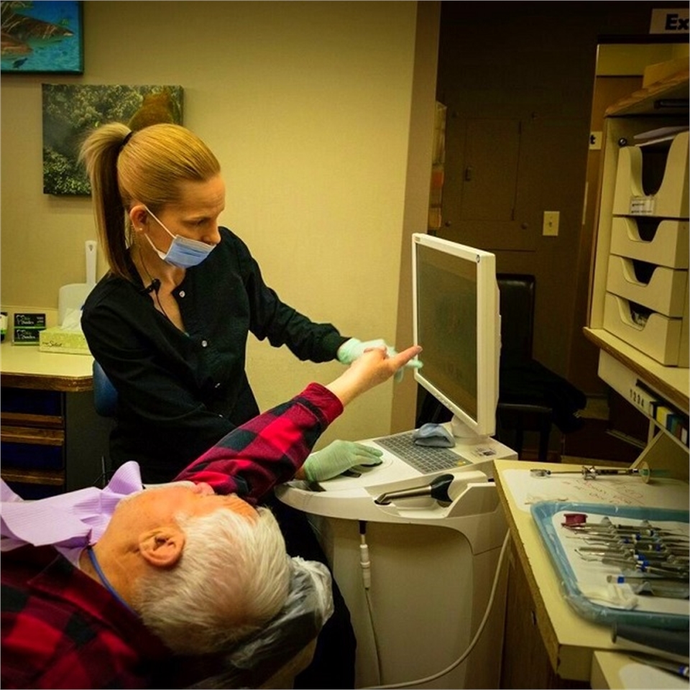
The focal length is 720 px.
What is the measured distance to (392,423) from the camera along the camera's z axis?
257 centimetres

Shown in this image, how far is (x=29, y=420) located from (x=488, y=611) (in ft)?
5.05

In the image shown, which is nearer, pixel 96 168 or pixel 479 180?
pixel 96 168

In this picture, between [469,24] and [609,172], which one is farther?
[469,24]

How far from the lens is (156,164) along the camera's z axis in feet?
4.93

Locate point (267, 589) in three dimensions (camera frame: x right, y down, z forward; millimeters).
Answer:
(-98, 308, 906)

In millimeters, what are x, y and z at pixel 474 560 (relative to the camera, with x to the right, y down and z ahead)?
(278, 463, 1551)

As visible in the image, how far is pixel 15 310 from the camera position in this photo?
2742mm

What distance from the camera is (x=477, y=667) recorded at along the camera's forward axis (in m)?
1.62

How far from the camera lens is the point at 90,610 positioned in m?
0.87

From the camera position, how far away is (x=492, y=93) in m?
3.67

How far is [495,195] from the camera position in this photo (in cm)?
375

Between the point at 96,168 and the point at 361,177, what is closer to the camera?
the point at 96,168

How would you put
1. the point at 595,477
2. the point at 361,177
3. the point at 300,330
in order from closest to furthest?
the point at 595,477 < the point at 300,330 < the point at 361,177

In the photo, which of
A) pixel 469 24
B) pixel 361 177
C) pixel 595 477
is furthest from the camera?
pixel 469 24

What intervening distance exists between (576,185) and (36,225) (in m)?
2.57

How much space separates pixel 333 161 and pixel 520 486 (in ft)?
4.87

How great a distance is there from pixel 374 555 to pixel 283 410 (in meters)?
0.46

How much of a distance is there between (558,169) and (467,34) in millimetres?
823

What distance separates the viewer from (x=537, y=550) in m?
1.07

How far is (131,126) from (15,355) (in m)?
0.88

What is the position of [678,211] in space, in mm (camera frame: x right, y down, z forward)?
(500, -200, 1081)

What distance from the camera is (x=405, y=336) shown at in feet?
8.32
